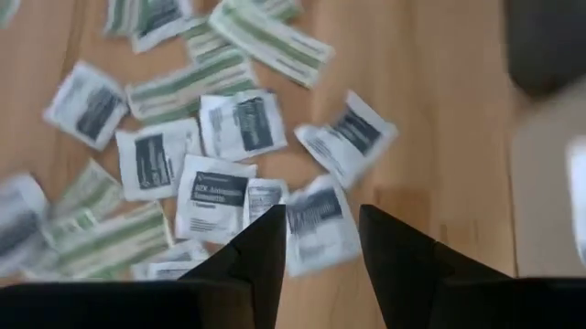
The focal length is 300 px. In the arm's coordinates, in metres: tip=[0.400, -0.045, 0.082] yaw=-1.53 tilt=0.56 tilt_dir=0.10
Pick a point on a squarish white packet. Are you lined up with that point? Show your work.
Squarish white packet: at (320, 222)
Where the gripper would land: (321, 220)
Error right in the picture ≈ -0.001 m
Error up in the picture ≈ -0.001 m
Picture right, in the arm's axes = (cos(yaw), sin(yaw)) = (cos(-1.53), sin(-1.53)) = (0.041, -0.999)
Picture up, in the arm's axes = (-sin(yaw), cos(yaw)) = (0.999, 0.041)
Move = error right · picture right + error up · picture up = -0.001 · (0.041, -0.999) + (-0.001) · (0.999, 0.041) = (-0.001, 0.001) m
Target = tip + move = (0.400, -0.045) + (-0.001, 0.001) = (0.399, -0.044) m
Distance to move = √((-0.001)² + 0.001²) = 0.001 m
Lined up (within 0.02 m)? 0.001 < 0.02, so yes
